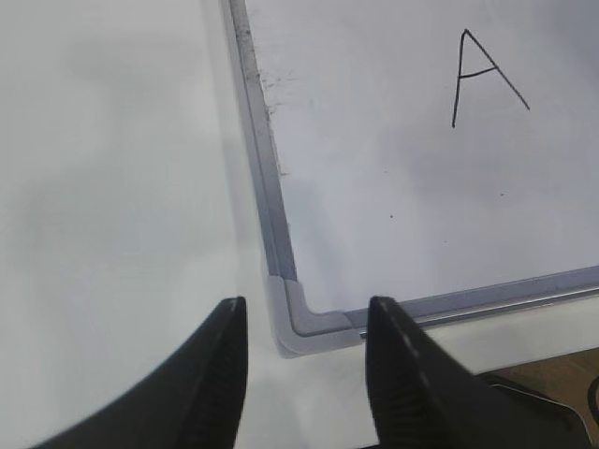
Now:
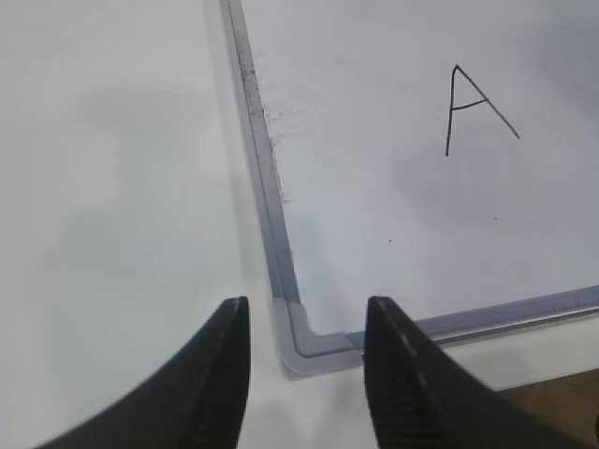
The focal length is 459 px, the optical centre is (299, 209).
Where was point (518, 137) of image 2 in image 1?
[528, 108]
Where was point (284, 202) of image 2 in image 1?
[282, 175]
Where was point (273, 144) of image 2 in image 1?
[270, 112]
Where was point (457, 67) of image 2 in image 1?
[466, 32]
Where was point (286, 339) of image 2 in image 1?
[283, 317]
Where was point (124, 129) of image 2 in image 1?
[110, 92]
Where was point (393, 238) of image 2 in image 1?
[394, 214]
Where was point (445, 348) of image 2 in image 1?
[444, 327]
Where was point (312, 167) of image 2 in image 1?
[311, 138]
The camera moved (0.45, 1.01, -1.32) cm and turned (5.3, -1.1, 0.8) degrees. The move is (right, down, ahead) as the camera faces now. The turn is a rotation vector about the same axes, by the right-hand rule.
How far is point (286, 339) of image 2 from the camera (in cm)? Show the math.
In image 1: (283, 317)
Lens distortion: small
With the camera's turn undone = (283, 317) rotated by (-5.3, 1.1, -0.8) degrees = (293, 363)
Parallax in y = 363 − 339 = 24 px
Pixels from centre = 363 − 209 = 154 px
Depth = (focal length × move down − pixels from centre × move ahead) ÷ parallax = (459 × 1.01 − 154 × (-1.32)) ÷ 24 = (463.59 − (-203.28)) ÷ 24 = 666.87 ÷ 24 = 27.8 cm
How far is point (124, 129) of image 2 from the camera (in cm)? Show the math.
In image 1: (110, 92)
Lens distortion: small
With the camera's turn undone = (110, 92) rotated by (-5.3, 1.1, -0.8) degrees = (122, 140)
Parallax in y = 140 − 129 = 11 px
Pixels from centre = 140 − 209 = -69 px
Depth = (focal length × move down − pixels from centre × move ahead) ÷ parallax = (459 × 1.01 − (-69) × (-1.32)) ÷ 11 = (463.59 − 91.08) ÷ 11 = 372.51 ÷ 11 = 33.9 cm
